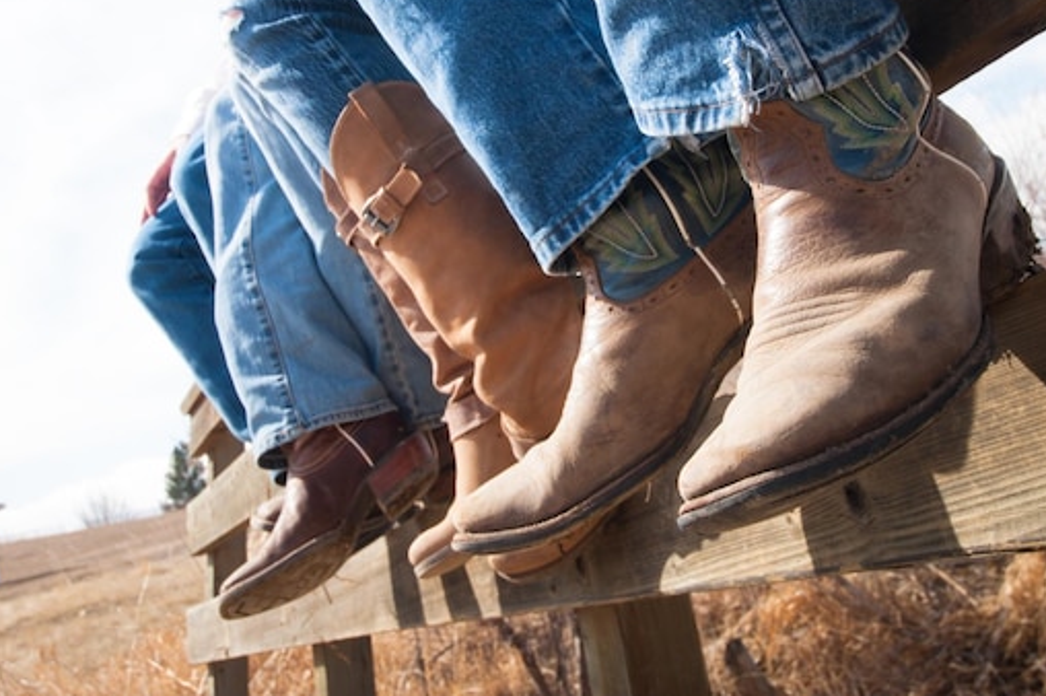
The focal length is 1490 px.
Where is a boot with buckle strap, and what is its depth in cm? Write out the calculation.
Location: (456, 297)
Edge pixels: (386, 87), (546, 569)
Apparent size = sqrt((546 - 386)^2 + (569 - 87)^2) = 508 px
Actual size: about 38.3 cm
Depth = focal length * actual size / apparent size = 1490 * 38.3 / 508 = 112.3 cm
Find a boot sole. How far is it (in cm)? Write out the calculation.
Location: (839, 458)
Edge pixels: (682, 528), (991, 359)
Apparent size = sqrt((991 - 682)^2 + (528 - 359)^2) = 352 px
Actual size: about 19.1 cm
Depth = focal length * actual size / apparent size = 1490 * 19.1 / 352 = 80.8 cm
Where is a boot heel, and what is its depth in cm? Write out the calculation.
Location: (1005, 239)
Edge pixels: (1003, 161), (1003, 295)
Apparent size = 295 - 161 = 134 px
Actual size: about 8.1 cm
Depth = focal length * actual size / apparent size = 1490 * 8.1 / 134 = 90.1 cm
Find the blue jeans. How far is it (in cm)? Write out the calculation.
Location: (297, 303)
Edge pixels: (206, 122), (355, 419)
Apparent size = sqrt((355 - 206)^2 + (419 - 122)^2) = 332 px
Actual size: about 32.5 cm
Depth = focal length * actual size / apparent size = 1490 * 32.5 / 332 = 145.9 cm
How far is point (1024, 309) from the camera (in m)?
0.891
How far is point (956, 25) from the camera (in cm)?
92.7
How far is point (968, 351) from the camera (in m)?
0.821
